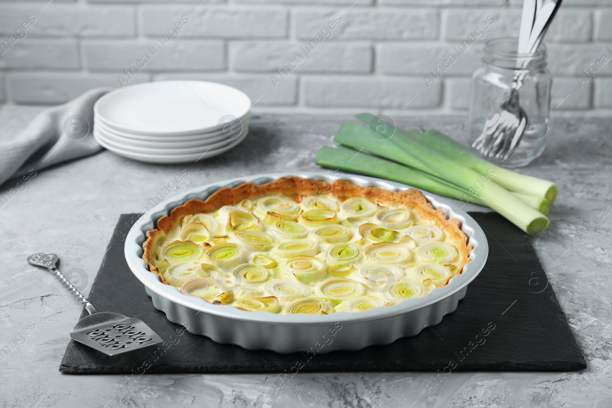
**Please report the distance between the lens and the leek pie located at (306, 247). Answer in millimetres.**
Around 817 mm

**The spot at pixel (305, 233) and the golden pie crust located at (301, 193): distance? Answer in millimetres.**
Around 83 mm

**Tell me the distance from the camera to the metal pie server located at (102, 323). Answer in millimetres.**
Around 736 mm

